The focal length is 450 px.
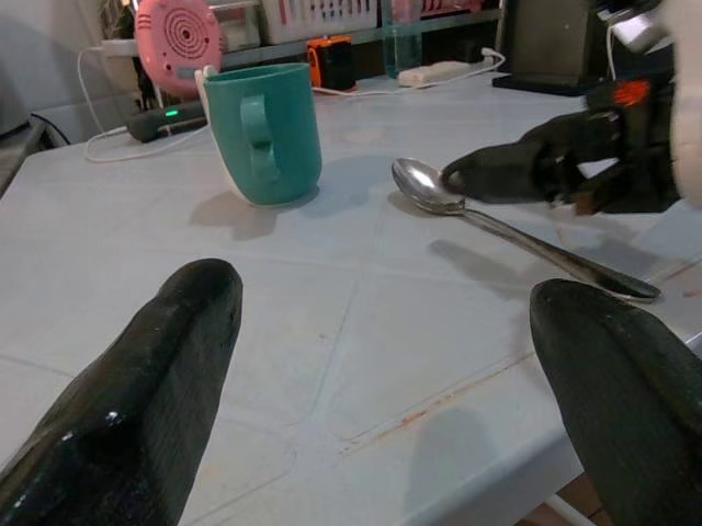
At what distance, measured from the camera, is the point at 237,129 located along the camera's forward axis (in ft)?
1.003

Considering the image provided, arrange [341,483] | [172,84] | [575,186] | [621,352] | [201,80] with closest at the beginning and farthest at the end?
[621,352]
[341,483]
[575,186]
[201,80]
[172,84]

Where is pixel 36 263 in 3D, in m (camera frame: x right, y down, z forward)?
(-0.236, 0.001, 0.328)

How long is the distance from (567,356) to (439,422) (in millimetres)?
90

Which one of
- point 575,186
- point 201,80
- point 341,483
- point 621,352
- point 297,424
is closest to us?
point 621,352

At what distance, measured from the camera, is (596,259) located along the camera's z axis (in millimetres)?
239

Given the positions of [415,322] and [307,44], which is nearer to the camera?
[415,322]

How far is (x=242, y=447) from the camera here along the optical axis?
164 mm

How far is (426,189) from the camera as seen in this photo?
0.305m

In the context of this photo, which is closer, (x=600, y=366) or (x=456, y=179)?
(x=600, y=366)

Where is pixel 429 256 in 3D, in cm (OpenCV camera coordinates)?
(4.3, -0.3, 26.4)

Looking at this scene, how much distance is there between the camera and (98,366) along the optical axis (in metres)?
0.063

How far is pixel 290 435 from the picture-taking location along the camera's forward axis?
0.166 meters

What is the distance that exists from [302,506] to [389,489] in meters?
0.028

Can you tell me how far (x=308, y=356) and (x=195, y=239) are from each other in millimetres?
167

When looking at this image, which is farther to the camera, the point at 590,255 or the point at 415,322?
the point at 590,255

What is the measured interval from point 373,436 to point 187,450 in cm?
10.1

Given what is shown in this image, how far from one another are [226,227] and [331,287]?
5.04 inches

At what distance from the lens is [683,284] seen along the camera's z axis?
0.212m

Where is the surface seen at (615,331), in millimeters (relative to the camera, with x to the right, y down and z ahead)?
(41, 11, 72)

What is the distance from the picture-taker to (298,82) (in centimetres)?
30.5

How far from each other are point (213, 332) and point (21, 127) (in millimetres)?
998

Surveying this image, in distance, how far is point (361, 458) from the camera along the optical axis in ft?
0.508
